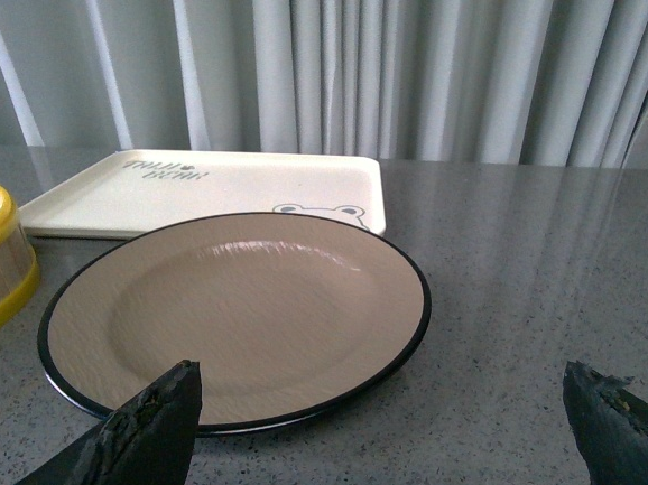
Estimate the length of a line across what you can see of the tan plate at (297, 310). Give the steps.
True size: about 20.9 cm
Opposite edges: (40, 347), (429, 299)
Size in the image = sqrt((429 - 40)^2 + (347 - 299)^2) = 392 px
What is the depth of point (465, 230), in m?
0.47
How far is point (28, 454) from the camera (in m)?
0.23
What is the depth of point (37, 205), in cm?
48.5
